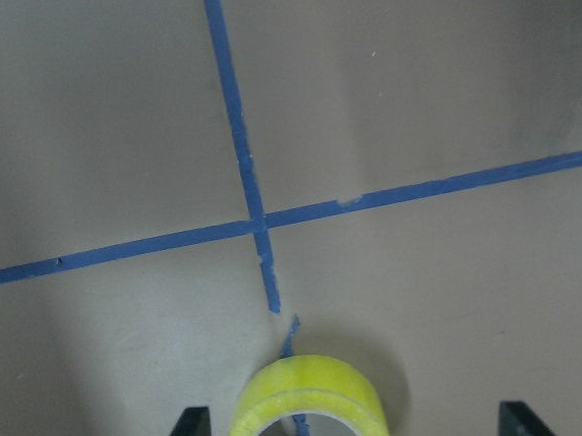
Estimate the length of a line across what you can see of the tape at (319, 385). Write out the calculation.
Actual span ≈ 9.4 cm
Opposite edges: (232, 421), (385, 421)
Span in the image = 385 − 232 = 153 px
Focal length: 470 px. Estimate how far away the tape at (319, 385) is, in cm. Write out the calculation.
Depth = focal length × actual span ÷ span in the image = 470 × 9.4 ÷ 153 = 28.9 cm
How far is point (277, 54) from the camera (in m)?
0.291
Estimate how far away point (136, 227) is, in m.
0.314
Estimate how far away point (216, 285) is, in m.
0.322
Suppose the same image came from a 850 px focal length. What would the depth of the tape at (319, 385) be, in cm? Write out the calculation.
Depth = focal length × actual span ÷ span in the image = 850 × 9.4 ÷ 153 = 52.2 cm
